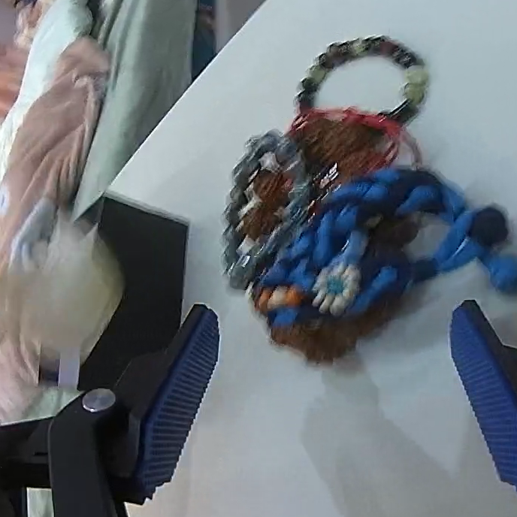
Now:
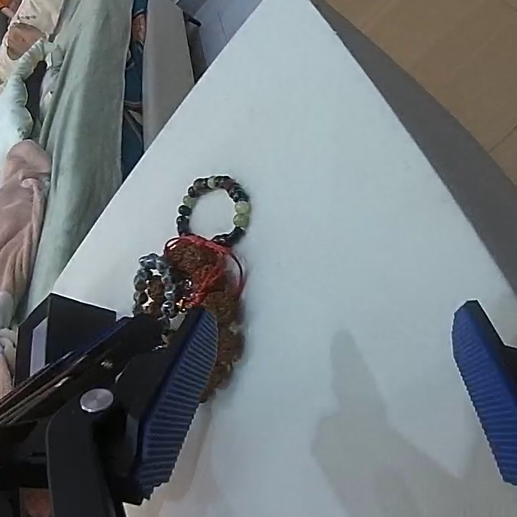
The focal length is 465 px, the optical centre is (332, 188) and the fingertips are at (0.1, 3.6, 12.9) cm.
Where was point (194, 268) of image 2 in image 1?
[343, 153]
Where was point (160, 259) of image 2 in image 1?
[285, 139]
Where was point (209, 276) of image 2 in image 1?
[367, 165]
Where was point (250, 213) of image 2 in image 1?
[427, 83]
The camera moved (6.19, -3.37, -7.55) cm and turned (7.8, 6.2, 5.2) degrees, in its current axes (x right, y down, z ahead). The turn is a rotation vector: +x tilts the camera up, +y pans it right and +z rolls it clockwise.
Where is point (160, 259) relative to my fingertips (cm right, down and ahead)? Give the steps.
Same point in image 1: (285, 139)
Lens distortion: too large to triangulate
Estimated depth ≈ 25.3 cm
Right of the camera ≈ -9.9 cm
Down from the camera ≈ 4.1 cm
Offset = (right, down, depth) - fingertips = (-9.9, 4.1, 25.3) - (0.1, 3.6, 12.9) = (-10.0, 0.5, 12.4) cm
Between the fingers? no
